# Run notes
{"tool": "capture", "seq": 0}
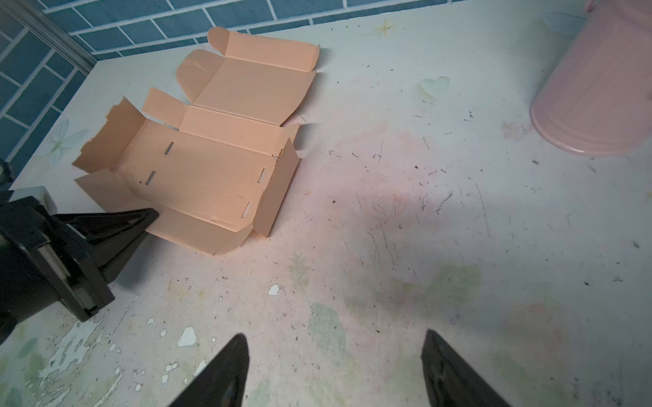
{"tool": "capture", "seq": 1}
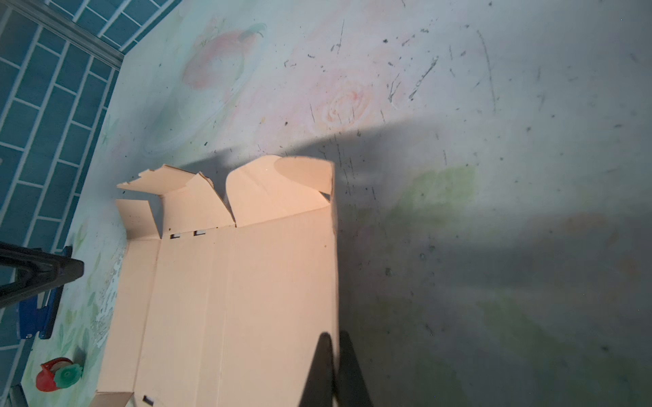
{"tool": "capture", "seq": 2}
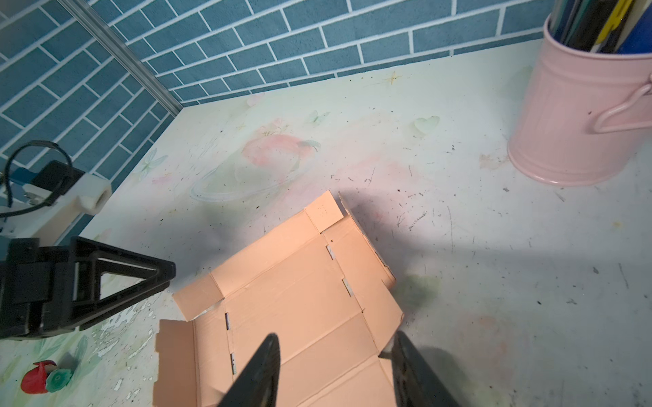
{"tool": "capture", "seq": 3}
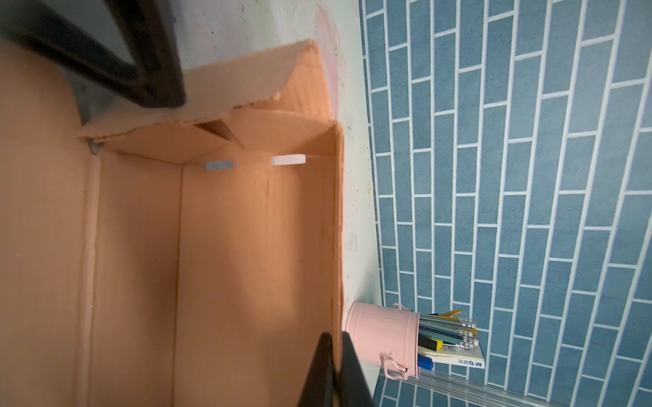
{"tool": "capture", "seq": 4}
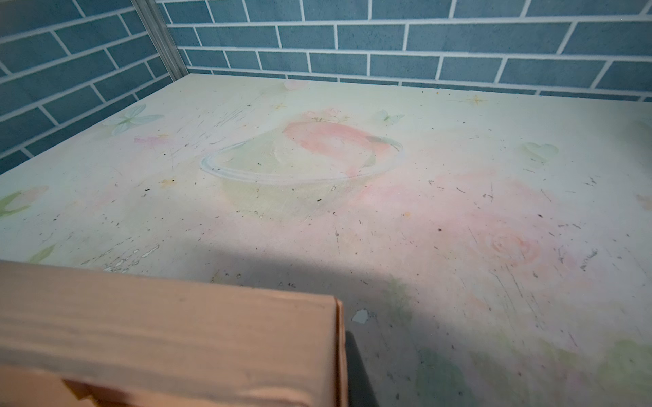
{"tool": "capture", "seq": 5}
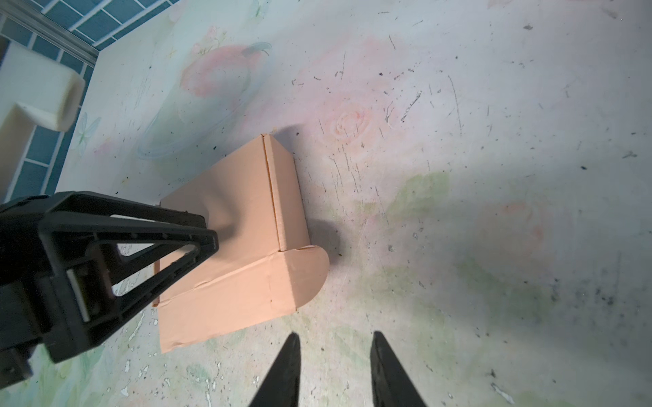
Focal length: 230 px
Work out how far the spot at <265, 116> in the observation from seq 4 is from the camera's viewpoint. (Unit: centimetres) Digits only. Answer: 39.9
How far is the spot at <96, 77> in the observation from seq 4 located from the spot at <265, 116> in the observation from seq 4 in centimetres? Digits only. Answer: 39.5
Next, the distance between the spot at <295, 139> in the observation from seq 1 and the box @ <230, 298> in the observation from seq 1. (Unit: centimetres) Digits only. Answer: 13.0
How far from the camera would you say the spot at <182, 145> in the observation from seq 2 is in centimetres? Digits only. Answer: 58.5
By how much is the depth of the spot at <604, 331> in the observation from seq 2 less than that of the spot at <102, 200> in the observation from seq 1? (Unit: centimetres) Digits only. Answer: 26.0
